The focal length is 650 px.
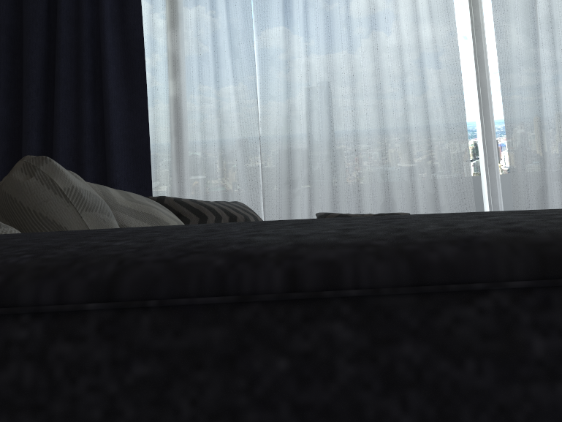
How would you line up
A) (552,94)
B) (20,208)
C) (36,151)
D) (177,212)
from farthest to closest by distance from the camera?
1. (36,151)
2. (552,94)
3. (177,212)
4. (20,208)

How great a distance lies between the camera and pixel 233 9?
3.58 m

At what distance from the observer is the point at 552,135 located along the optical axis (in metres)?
3.32

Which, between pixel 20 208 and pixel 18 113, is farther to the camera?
pixel 18 113

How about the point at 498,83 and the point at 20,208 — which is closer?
the point at 20,208

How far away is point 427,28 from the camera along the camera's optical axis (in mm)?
3461

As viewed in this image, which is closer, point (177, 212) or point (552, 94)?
point (177, 212)

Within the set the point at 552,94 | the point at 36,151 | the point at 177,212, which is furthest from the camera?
the point at 36,151

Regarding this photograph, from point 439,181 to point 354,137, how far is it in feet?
1.65

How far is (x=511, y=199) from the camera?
11.5ft

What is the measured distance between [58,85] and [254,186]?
121 centimetres

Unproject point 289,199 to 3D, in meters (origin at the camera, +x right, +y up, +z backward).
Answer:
(0.05, 0.06, -3.42)

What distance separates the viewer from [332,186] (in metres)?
3.42

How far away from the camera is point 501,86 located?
10.9 ft

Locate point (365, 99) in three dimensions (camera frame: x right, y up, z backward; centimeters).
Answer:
(46, 61, -350)

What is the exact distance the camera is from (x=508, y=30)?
335 cm

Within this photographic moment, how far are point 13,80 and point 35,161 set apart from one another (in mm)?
3170

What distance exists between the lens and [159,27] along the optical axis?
3.63 m

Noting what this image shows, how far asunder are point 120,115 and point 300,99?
100 cm

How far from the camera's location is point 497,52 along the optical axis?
3353mm

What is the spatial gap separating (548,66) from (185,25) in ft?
6.52

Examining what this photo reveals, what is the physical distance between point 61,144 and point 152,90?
0.57 meters

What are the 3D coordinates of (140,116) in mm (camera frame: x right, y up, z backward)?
(-770, 517, -3521)
